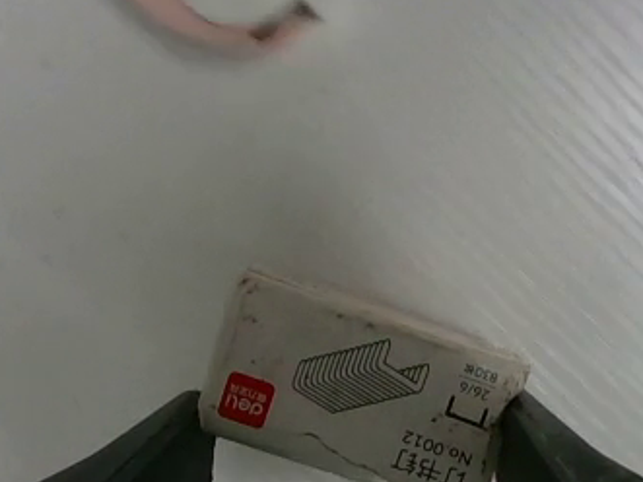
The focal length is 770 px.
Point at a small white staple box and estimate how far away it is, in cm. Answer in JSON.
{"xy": [329, 379], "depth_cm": 13.3}
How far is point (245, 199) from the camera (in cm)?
15.4
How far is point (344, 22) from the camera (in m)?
0.148
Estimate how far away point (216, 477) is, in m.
0.165
